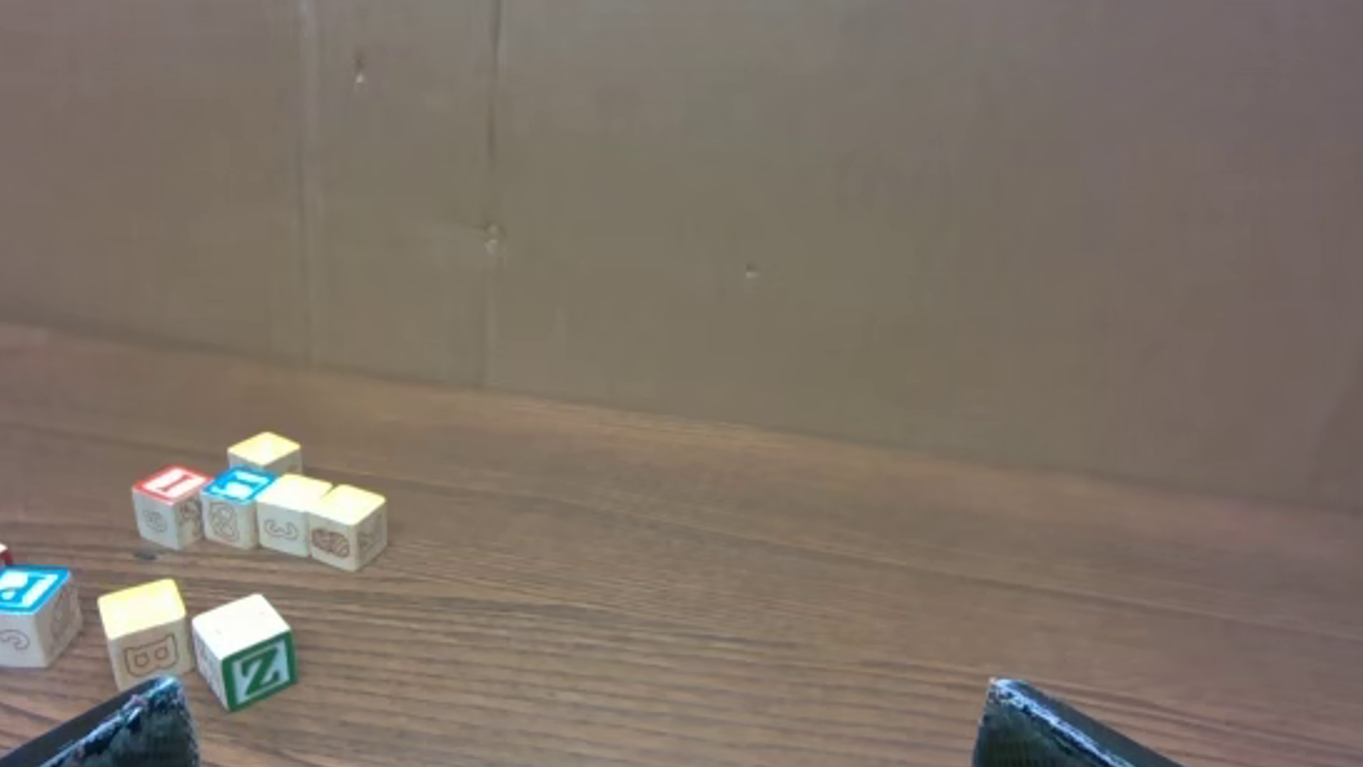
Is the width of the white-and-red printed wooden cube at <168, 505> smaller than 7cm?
Yes
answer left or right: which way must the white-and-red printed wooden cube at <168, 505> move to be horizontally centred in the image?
Right
